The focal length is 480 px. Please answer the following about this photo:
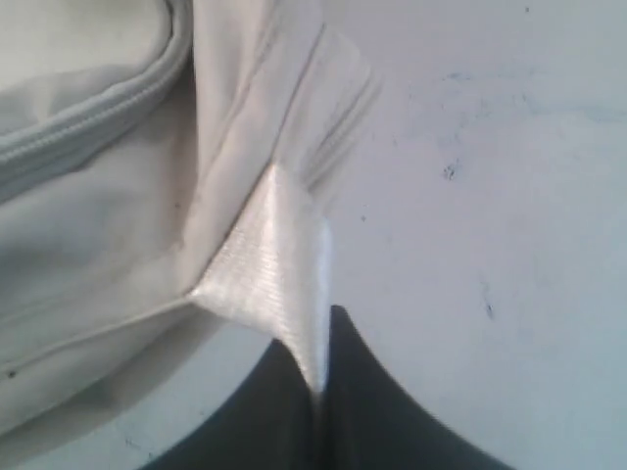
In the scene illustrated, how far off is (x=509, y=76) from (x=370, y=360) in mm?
198

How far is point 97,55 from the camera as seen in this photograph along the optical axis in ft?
0.81

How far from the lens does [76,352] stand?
0.21 metres

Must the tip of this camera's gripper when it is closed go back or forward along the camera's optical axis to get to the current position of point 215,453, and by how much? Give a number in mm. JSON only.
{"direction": "back", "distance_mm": 59}

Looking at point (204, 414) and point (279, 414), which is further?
point (204, 414)

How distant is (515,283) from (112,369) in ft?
0.62

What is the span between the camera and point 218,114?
0.22 metres

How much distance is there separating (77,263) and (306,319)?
0.517 feet

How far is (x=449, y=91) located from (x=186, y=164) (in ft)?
0.44

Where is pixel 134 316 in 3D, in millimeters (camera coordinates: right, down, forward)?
(-79, 45, 216)

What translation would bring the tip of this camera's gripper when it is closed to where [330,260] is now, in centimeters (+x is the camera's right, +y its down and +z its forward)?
(0.7, -1.2, 11.1)

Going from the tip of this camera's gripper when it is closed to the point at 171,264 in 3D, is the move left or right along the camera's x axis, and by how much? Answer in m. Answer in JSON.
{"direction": "left", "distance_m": 0.066}

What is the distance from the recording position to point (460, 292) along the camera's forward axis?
0.22 metres

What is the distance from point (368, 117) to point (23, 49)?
0.18 meters

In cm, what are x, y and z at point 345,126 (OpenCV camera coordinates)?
(1.6, -4.5, 24.1)

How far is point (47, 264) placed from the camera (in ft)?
0.72

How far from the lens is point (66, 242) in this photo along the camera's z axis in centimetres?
22.1

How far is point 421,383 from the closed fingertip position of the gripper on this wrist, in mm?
118

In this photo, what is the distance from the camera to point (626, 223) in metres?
0.22

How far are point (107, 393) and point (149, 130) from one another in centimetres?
12.7

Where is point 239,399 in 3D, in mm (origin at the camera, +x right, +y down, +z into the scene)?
(-12, 29, 77)

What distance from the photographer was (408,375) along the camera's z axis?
220 mm

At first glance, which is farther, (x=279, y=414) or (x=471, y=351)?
(x=471, y=351)

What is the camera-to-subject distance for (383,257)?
9.05 inches

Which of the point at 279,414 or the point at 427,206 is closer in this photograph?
the point at 279,414
